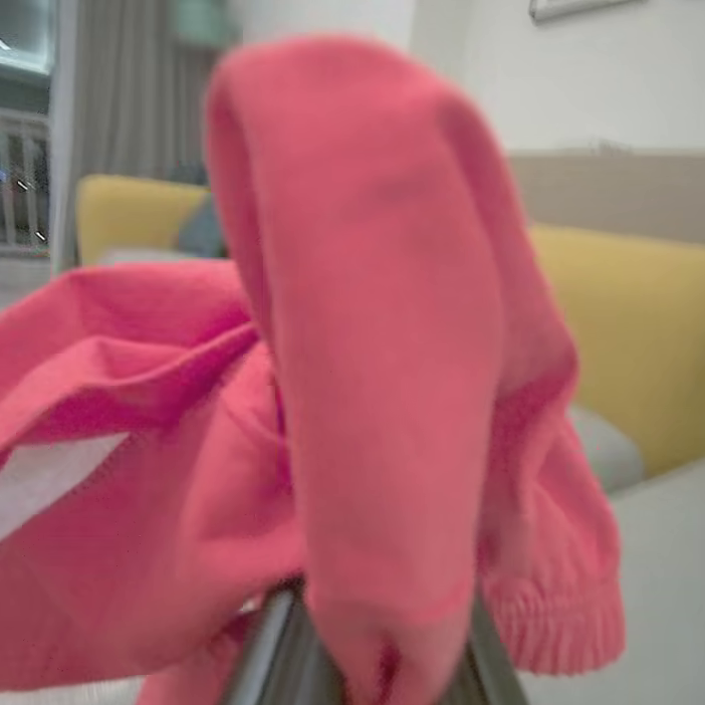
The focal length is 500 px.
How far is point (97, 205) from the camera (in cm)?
253.0
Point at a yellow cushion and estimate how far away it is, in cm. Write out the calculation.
Location: (133, 209)
Edges: (77, 219), (185, 219)
Apparent size = 185 − 77 = 108 px
Physical size ≈ 53.7 cm
Distance from the camera = focal length × physical size ÷ apparent size = 500 × 53.7 ÷ 108 = 248.6 cm
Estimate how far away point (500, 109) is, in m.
2.105
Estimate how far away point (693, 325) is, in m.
0.913
